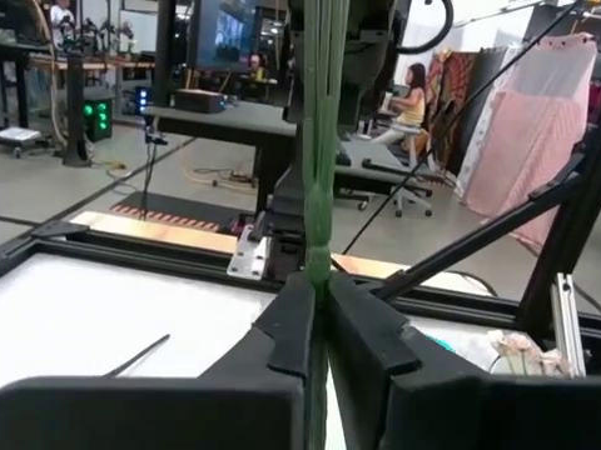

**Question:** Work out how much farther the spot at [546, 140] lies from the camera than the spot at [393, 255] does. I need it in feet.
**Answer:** About 2.1 feet.

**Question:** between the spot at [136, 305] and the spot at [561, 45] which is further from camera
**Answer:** The spot at [561, 45].

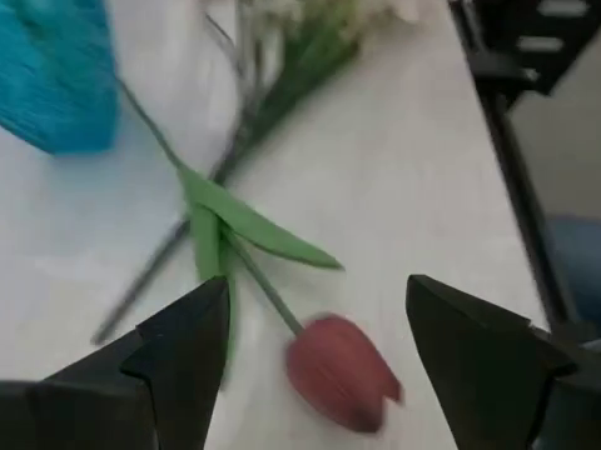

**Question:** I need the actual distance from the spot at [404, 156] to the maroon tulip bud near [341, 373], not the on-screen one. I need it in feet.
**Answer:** About 0.5 feet.

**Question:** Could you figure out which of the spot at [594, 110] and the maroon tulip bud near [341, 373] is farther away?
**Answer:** The spot at [594, 110].

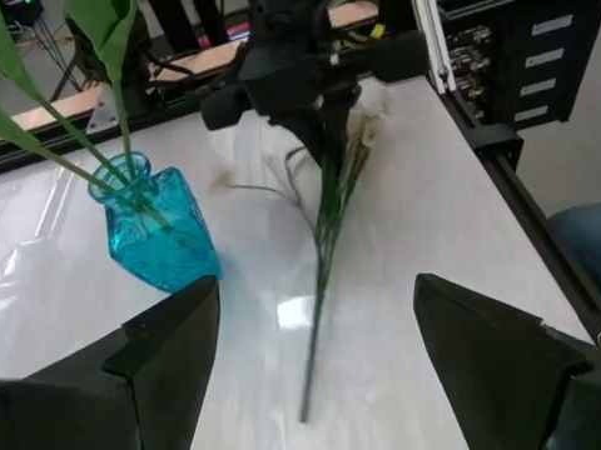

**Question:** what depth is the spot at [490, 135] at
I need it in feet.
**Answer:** About 1.2 feet.

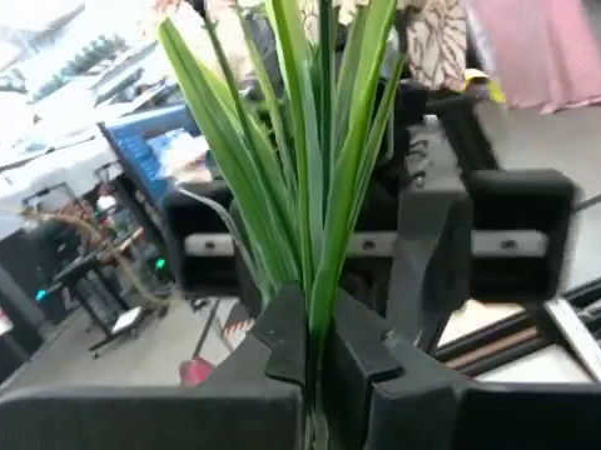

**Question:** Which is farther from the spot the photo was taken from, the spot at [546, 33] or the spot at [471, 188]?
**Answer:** The spot at [546, 33].

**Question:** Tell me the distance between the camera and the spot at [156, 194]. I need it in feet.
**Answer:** About 3.8 feet.

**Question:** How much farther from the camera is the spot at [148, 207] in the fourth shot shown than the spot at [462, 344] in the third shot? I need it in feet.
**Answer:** 3.8 feet.

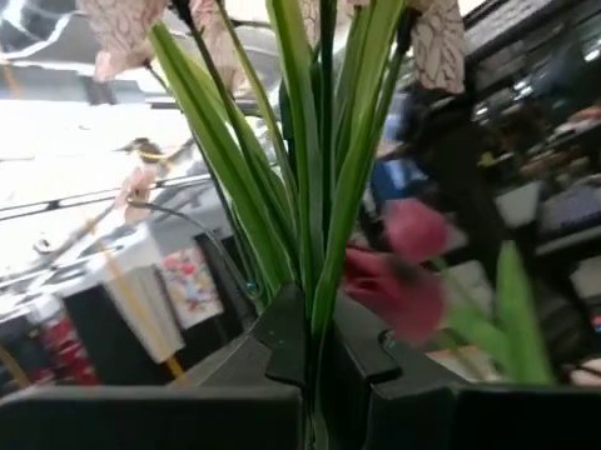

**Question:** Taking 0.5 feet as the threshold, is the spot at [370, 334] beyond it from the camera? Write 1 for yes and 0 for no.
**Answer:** 0

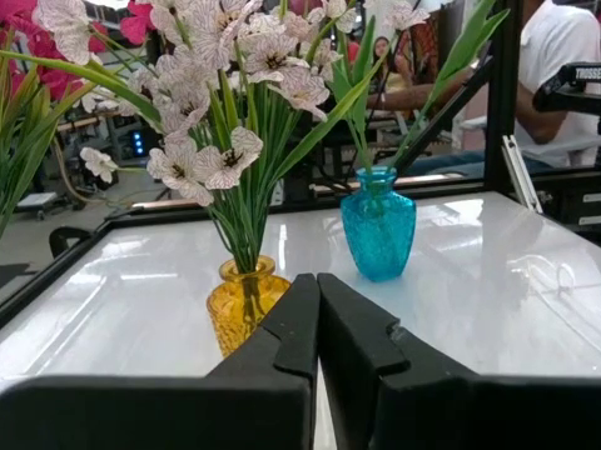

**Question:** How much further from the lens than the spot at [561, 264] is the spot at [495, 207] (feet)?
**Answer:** About 0.7 feet.

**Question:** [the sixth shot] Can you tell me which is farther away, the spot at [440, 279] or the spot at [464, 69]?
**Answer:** The spot at [440, 279].

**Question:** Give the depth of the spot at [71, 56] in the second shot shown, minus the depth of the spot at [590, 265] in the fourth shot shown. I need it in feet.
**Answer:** -5.7 feet.

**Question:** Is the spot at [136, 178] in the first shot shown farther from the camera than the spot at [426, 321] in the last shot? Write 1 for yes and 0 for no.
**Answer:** 1

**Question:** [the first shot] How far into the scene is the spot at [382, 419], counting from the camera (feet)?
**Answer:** About 0.2 feet.

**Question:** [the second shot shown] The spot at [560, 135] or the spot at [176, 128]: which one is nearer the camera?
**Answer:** The spot at [176, 128].

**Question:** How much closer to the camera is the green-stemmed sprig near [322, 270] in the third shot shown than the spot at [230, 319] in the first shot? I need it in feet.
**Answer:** 0.6 feet.

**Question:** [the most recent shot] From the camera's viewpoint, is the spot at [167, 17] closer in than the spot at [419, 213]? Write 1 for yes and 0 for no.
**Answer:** 1

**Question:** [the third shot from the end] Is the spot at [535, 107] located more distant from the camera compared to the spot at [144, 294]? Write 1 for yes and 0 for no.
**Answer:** 0

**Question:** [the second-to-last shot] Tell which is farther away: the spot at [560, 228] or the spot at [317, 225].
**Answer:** The spot at [560, 228].

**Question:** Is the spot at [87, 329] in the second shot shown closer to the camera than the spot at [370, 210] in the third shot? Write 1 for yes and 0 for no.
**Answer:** 1

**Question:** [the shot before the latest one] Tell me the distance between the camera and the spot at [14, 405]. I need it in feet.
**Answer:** About 0.1 feet.

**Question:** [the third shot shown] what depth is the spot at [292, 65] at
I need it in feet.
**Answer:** About 0.8 feet.

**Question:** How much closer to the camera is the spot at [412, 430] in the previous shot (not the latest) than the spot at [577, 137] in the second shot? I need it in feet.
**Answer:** 4.3 feet.

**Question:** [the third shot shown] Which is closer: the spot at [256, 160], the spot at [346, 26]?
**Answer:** The spot at [256, 160].

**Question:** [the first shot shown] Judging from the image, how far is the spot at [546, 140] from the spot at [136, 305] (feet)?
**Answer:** About 13.0 feet.

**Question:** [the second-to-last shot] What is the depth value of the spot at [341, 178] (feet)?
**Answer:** About 0.3 feet.

